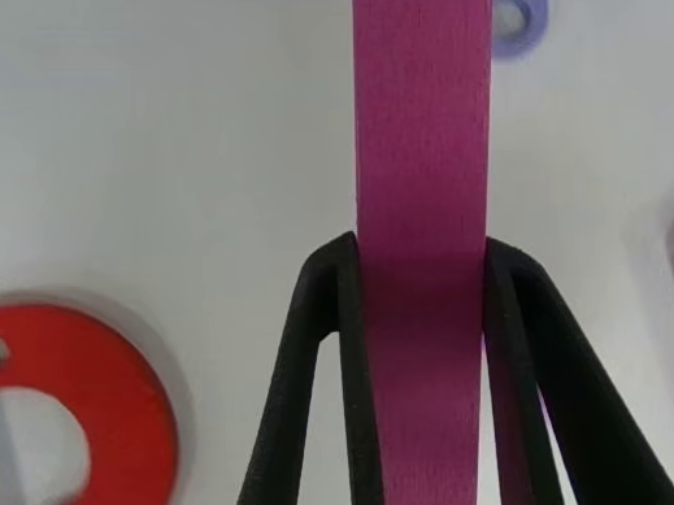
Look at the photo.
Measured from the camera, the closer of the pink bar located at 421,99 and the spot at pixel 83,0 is the pink bar located at 421,99.
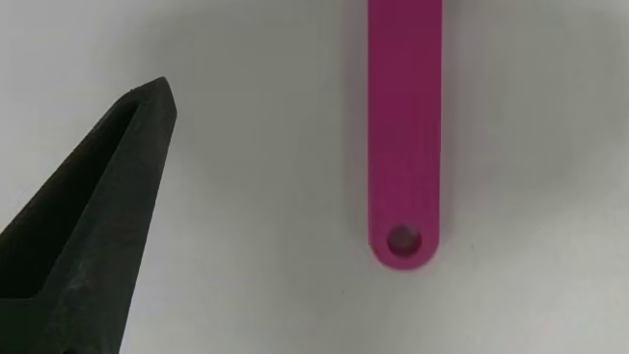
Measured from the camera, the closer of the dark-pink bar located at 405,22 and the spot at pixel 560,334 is the dark-pink bar located at 405,22.
